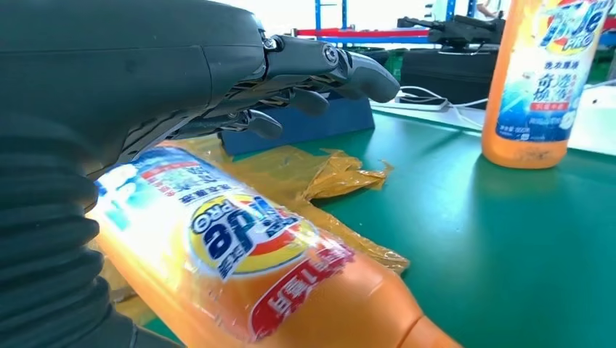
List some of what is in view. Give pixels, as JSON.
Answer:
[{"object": "crumpled yellow plastic sheet", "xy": [341, 175]}]

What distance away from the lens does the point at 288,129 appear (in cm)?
47.3

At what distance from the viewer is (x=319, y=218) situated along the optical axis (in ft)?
0.92

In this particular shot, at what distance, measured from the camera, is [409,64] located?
741 mm
